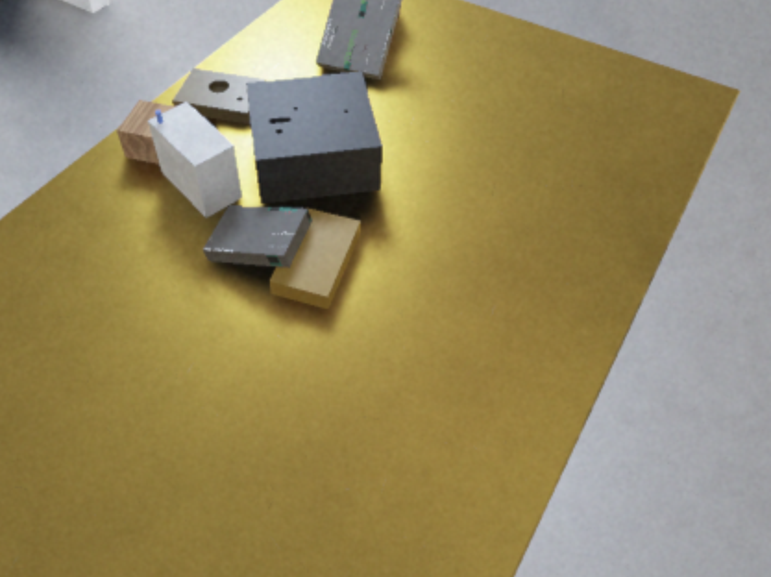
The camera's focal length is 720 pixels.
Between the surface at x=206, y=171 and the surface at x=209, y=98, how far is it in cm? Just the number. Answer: 16.1
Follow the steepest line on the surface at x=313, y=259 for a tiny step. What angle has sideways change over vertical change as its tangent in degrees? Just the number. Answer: 90
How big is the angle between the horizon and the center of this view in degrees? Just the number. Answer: 53
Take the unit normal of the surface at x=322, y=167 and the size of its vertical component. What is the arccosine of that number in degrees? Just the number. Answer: 90
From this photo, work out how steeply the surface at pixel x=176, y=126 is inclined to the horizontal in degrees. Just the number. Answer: 0
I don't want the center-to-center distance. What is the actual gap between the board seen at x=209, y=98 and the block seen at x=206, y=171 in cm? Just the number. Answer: 5.7
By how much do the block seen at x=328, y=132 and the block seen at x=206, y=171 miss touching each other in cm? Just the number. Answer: 1.6
